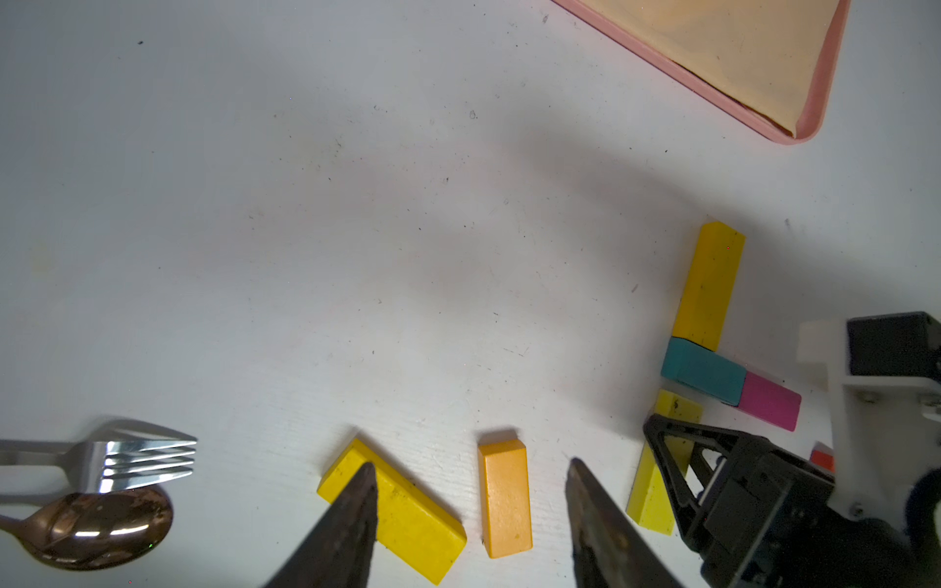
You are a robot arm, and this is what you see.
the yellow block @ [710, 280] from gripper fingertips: 24.4 centimetres.
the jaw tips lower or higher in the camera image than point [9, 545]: Higher.
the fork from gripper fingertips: 20.1 centimetres.
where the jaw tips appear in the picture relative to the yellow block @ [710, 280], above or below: Below.
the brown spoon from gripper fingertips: 21.5 centimetres.
